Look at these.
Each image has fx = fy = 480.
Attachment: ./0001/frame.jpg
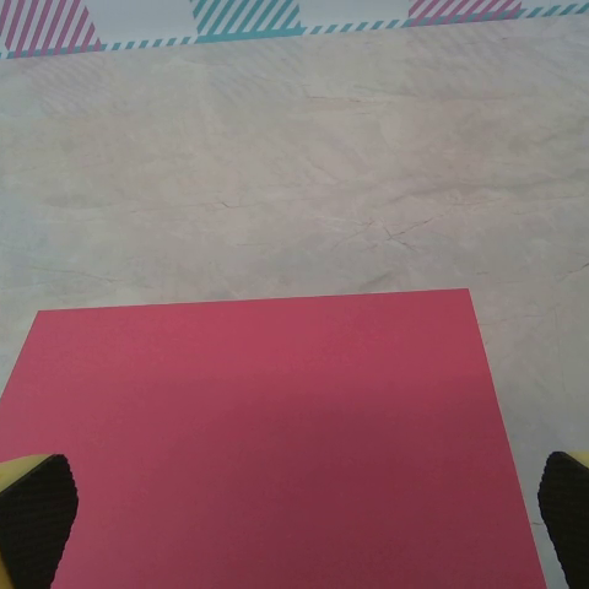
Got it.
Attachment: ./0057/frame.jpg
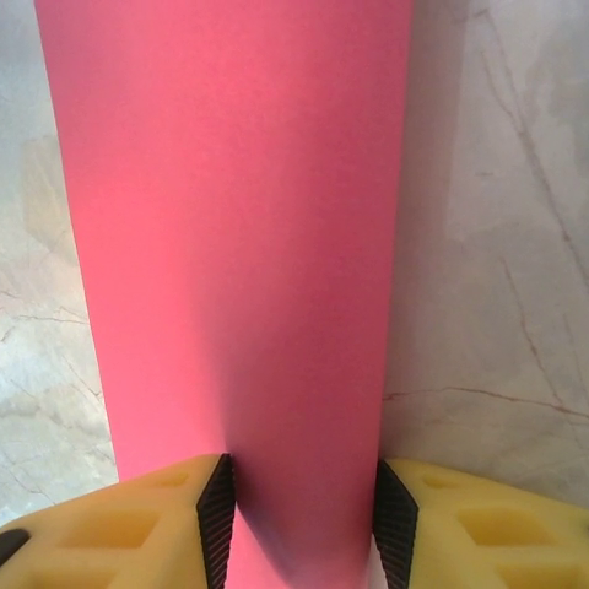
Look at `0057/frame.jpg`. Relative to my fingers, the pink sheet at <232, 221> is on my left.
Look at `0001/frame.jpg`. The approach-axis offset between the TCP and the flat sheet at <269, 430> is 2.5 inches.
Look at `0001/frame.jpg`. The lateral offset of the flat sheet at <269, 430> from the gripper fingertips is 0.5 inches to the left.
